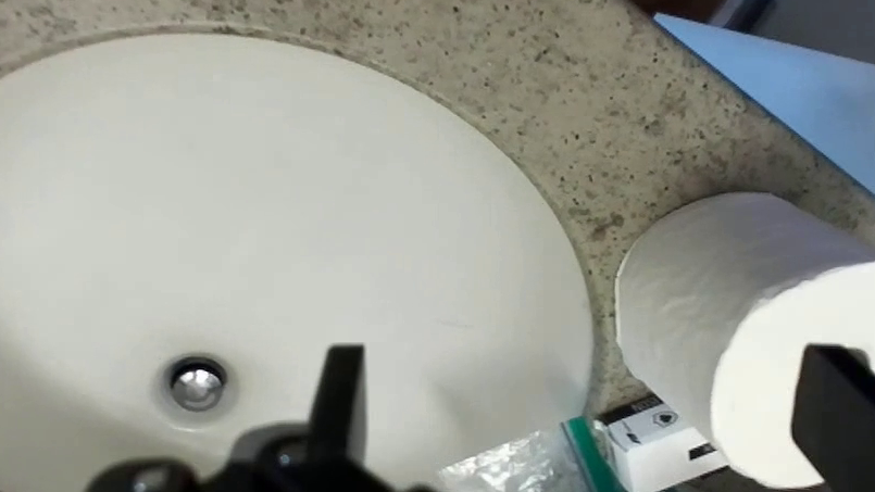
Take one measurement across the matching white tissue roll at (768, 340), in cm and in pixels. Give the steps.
True size ≈ 13.2 cm
Edge pixels: (717, 447), (826, 224)
Size in the image = √((826 - 717)² + (447 - 224)²) = 248 px
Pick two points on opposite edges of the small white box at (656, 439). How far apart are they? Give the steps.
True size ≈ 5.7 cm
Edge pixels: (641, 399), (674, 484)
Size in the image = √((674 - 641)² + (484 - 399)²) = 91 px
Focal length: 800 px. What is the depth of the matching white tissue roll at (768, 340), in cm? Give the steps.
Depth = focal length · true size / size in the image = 800 · 13.2 / 248 = 42.6 cm
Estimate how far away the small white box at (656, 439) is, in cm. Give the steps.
Depth = focal length · true size / size in the image = 800 · 5.7 / 91 = 50.1 cm
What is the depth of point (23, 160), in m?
0.41
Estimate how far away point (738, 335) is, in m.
0.38
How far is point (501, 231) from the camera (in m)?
0.48
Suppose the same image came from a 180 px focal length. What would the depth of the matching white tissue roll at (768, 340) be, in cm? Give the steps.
Depth = focal length · true size / size in the image = 180 · 13.2 / 248 = 9.6 cm
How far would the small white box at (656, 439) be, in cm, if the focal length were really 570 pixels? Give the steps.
Depth = focal length · true size / size in the image = 570 · 5.7 / 91 = 35.7 cm
